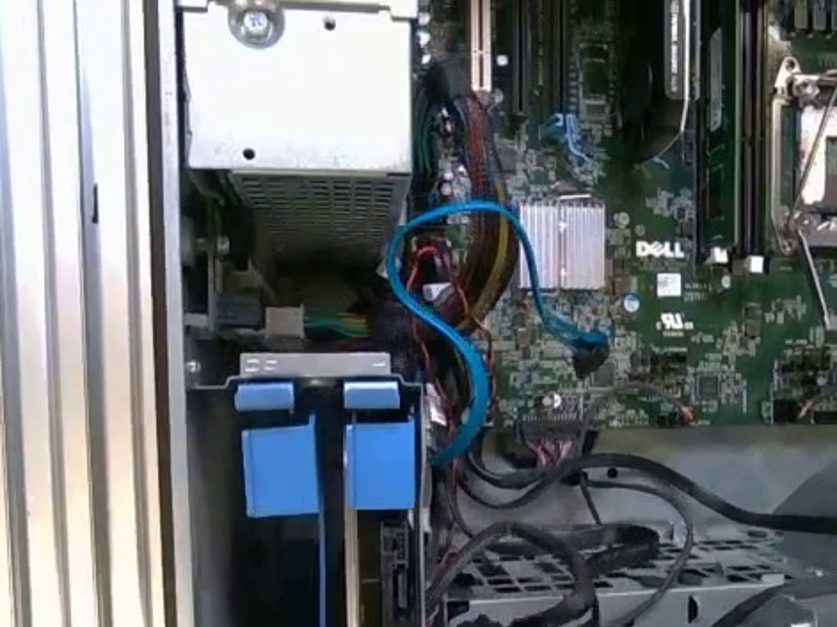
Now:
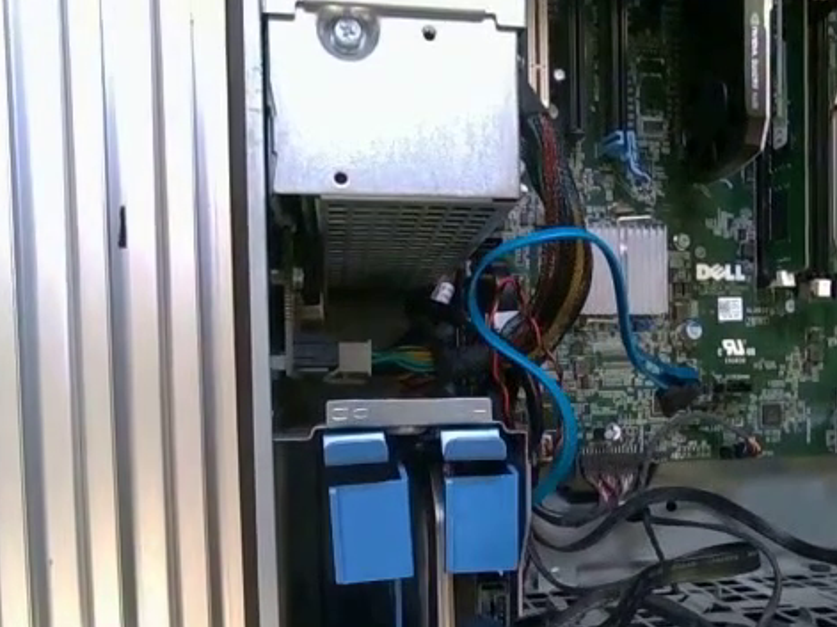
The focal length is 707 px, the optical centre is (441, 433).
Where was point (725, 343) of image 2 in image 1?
[664, 317]
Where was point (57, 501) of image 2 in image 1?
[33, 457]
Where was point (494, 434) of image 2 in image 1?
[392, 385]
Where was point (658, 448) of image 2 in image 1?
[597, 416]
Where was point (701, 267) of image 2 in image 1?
[640, 244]
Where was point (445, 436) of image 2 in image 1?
[346, 386]
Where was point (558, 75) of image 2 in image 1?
[501, 61]
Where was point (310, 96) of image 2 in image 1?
[221, 82]
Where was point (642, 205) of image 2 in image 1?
[583, 184]
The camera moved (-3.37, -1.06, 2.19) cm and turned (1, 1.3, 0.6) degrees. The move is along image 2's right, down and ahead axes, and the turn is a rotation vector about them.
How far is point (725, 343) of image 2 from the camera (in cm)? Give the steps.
Same point in image 1: (664, 317)
Lens distortion: small
Without the rotation = (664, 317) rotated by (-1, -1.3, -0.6) degrees = (645, 328)
Shift in x = 645 - 725 = -80 px
Pixels from centre = 645 - 441 = 204 px
Depth = (focal length * move right - pixels from centre * move ahead) / shift = (707 * (-3.37) - 204 * 2.19) / (-80) = (-2382.59 - 446.76) / (-80) = -2829.35 / (-80) = 35.4 cm
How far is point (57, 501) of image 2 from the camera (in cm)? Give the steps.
Same point in image 1: (33, 457)
Lens distortion: small
Without the rotation = (33, 457) rotated by (-1, -1.3, -0.6) degrees = (11, 474)
Shift in x = 11 - 57 = -46 px
Pixels from centre = 11 - 441 = -430 px
Depth = (focal length * move right - pixels from centre * move ahead) / shift = (707 * (-3.37) - (-430) * 2.19) / (-46) = (-2382.59 - (-941.7)) / (-46) = -1440.89 / (-46) = 31.3 cm
